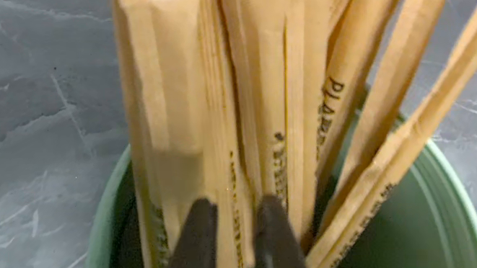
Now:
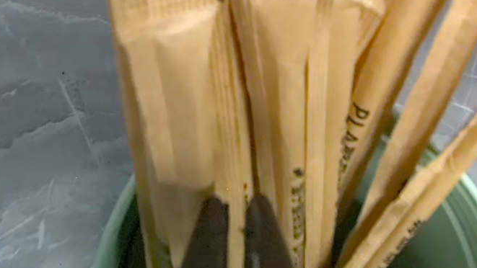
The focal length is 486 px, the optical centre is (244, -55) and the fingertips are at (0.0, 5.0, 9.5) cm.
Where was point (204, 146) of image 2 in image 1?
[194, 109]
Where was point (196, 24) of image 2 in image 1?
out of view
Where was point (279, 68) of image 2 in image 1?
[260, 35]
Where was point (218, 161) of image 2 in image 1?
[206, 128]
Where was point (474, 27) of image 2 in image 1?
[434, 2]
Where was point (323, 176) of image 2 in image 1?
[303, 144]
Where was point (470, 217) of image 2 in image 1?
[440, 188]
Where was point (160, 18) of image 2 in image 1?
out of view
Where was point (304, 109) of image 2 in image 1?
[283, 77]
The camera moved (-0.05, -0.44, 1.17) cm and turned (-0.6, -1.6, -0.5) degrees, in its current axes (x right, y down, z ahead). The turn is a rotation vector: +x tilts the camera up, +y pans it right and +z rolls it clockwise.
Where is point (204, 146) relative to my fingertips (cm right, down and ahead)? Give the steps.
Match in image 1: (194, 109)
Lens distortion: small
Without the rotation = (194, 109) rotated by (0.6, 1.6, 0.5) degrees = (206, 103)
Parallax in y = 103 - 146 = -43 px
Pixels from centre = 103 - (-55) = 158 px
Depth = (focal length * move down - pixels from centre * move ahead) / parallax = (486 * (-0.44) - 158 * 1.17) / (-43) = (-213.84 - 184.86) / (-43) = -398.7 / (-43) = 9.3 cm
Right of the camera ~ -0.8 cm
Down from the camera ~ 3.6 cm
From the fingertips = (right, down, depth) - fingertips = (-0.8, 3.6, 9.3) - (0.0, 5.0, 9.5) = (-0.8, -1.4, -0.2) cm
Between the fingers? maybe
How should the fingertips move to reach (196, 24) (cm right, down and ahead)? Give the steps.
Match in image 1: out of view, so can't triangulate
Depth by eye ~ 7.8 cm
Right of the camera = (x - centre x) * depth / focal length = (196 - 244) * 7.8 / 486 = -0.8 cm
Down from the camera = (y - centre y) * depth / focal length = (24 - (-55)) * 7.8 / 486 = 1.3 cm
From the fingertips = (right, down, depth) - fingertips = (-0.8, 1.3, 7.8) - (0.0, 5.0, 9.5) = (-0.8, -3.7, -1.7) cm
Between the fingers? no
